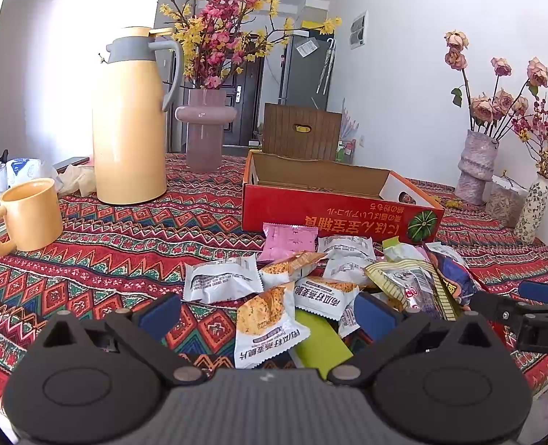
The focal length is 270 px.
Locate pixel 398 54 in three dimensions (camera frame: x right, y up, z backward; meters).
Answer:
(0.814, 1.094, -1.385)

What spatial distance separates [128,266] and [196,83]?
448 mm

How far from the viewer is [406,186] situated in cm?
51.0

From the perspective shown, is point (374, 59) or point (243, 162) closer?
point (243, 162)

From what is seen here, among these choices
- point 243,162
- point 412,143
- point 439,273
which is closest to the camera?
point 439,273

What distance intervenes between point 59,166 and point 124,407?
2.384ft

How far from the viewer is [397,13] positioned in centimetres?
128.7

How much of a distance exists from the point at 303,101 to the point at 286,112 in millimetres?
1929

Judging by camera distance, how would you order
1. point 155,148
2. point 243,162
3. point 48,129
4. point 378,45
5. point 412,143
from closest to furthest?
point 155,148, point 243,162, point 412,143, point 378,45, point 48,129

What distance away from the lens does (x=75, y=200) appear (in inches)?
16.25

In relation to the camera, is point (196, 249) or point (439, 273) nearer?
point (439, 273)

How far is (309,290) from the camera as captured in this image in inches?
9.16

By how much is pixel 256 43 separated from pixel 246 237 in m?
0.510

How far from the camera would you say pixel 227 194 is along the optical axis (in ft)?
1.638

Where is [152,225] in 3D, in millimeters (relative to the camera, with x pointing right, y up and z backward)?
(-177, -4, -369)

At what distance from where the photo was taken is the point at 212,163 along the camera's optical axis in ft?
2.061

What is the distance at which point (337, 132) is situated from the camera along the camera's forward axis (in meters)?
1.302

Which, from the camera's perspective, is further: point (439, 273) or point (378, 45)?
point (378, 45)

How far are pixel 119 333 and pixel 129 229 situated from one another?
1.034 ft

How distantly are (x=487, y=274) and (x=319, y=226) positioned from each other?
0.994ft

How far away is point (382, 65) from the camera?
1.623 metres

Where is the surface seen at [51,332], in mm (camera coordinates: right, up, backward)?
(-73, -36, -61)

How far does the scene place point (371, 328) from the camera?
0.114 m
